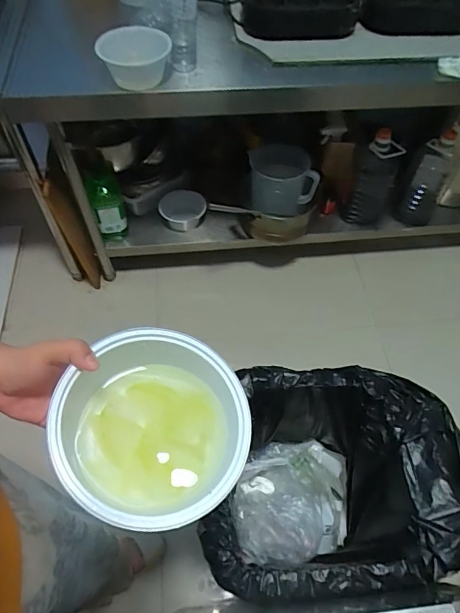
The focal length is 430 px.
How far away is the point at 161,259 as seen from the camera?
5.409ft

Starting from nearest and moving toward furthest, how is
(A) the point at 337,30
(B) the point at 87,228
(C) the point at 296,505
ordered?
(C) the point at 296,505, (A) the point at 337,30, (B) the point at 87,228

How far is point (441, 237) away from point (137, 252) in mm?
1161

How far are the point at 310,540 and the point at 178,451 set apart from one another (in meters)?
0.616

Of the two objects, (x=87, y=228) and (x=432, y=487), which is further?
(x=87, y=228)

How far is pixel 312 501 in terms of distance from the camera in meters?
0.920

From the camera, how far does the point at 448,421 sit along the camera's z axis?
2.872ft

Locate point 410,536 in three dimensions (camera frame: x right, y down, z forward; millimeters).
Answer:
(324, 413, 777)

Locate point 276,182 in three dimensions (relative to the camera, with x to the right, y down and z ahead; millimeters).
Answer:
(152, -403, 1406)

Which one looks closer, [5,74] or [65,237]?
[5,74]

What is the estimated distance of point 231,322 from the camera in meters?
1.740

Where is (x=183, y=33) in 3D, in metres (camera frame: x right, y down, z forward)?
(-0.111, -0.654, 1.038)

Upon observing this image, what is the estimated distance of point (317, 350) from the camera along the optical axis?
1.707 metres

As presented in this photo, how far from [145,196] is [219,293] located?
1.527 feet

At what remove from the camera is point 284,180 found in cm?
139.5

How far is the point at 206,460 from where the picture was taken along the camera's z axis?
447 millimetres

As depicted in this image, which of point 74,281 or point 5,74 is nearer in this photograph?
point 5,74

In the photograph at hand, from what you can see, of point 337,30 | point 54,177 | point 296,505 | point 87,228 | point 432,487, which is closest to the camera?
point 432,487

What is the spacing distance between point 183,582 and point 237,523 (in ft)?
1.197

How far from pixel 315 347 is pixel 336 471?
668 mm

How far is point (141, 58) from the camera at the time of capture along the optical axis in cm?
100.4

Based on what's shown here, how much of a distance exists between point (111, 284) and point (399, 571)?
1281mm

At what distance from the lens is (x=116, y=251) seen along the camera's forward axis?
5.147ft
